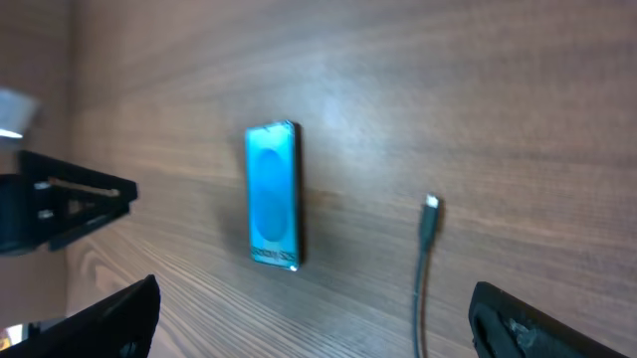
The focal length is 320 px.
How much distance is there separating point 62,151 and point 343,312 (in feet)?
2.692

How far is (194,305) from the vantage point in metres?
0.440

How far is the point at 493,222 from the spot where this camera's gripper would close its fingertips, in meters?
0.168

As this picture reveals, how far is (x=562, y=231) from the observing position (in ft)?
0.625

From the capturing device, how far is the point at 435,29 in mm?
235

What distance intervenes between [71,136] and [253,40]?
2.148ft

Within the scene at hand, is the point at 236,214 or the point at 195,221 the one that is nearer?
the point at 236,214

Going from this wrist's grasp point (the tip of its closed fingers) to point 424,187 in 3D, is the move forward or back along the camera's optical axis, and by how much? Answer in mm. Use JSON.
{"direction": "forward", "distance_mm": 147}

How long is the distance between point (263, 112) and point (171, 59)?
221mm

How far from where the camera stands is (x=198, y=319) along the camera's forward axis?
433mm

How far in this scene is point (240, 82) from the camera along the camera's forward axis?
374mm

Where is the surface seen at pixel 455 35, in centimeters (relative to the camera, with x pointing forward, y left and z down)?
(22.7, -9.9, -10.1)

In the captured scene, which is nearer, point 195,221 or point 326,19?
point 326,19

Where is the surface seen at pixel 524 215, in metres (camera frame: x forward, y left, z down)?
(0.203, -0.132, 0.024)

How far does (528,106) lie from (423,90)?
0.070 m

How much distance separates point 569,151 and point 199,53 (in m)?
0.412

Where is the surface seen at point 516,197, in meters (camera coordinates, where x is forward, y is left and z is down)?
(0.205, -0.128, 0.012)

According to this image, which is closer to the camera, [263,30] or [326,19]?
[326,19]

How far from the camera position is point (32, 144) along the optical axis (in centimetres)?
73.2

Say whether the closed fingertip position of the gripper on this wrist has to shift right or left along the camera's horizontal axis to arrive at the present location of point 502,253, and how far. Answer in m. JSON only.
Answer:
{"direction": "right", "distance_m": 0.123}

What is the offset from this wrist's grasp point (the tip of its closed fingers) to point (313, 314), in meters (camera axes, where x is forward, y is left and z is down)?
(0.216, 0.002, 0.097)

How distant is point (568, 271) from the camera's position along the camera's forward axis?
18.9 cm

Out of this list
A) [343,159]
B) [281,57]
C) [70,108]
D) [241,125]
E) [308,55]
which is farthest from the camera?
[70,108]

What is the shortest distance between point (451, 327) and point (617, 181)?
137 mm

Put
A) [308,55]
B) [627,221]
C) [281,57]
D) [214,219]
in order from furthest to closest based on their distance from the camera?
1. [214,219]
2. [281,57]
3. [308,55]
4. [627,221]

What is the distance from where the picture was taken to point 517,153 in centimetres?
20.5

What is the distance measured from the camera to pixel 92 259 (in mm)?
686
